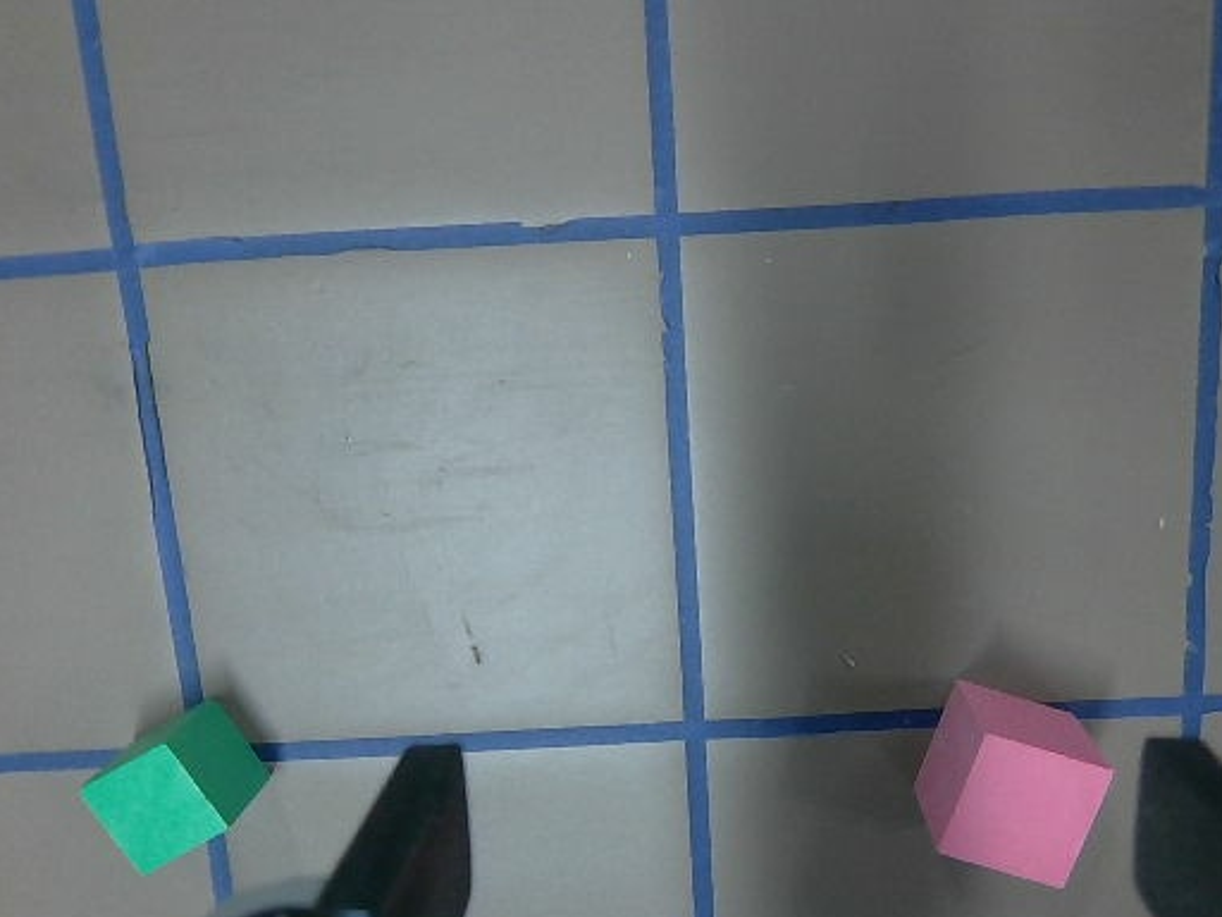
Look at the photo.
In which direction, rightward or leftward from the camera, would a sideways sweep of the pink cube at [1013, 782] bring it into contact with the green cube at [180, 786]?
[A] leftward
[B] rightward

A

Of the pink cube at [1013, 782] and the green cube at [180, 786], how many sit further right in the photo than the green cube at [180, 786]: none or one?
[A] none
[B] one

B

